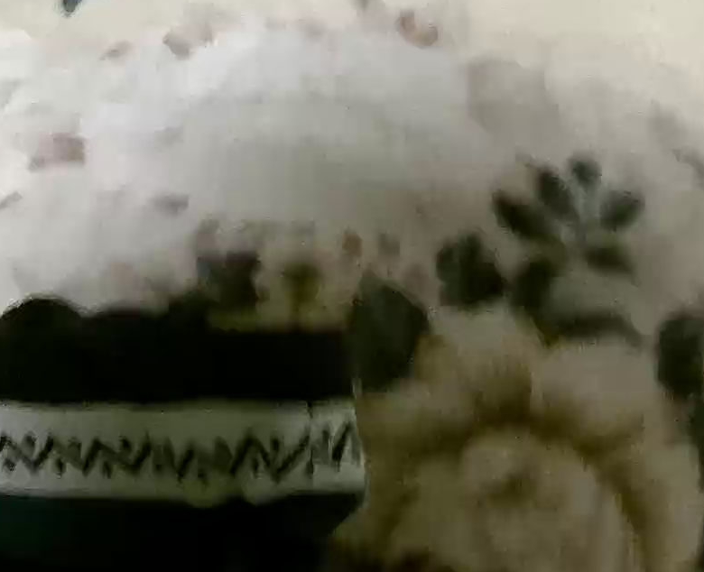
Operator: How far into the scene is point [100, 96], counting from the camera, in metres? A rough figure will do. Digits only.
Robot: 0.18
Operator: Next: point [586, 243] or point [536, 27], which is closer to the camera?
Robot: point [586, 243]
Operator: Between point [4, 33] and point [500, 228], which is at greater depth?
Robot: point [4, 33]
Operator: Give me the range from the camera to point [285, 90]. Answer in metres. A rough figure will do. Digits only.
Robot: 0.17
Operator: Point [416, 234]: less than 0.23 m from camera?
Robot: Yes
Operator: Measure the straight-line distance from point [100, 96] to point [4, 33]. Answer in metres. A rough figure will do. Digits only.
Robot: 0.08
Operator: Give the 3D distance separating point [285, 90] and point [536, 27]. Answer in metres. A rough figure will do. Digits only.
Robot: 0.09
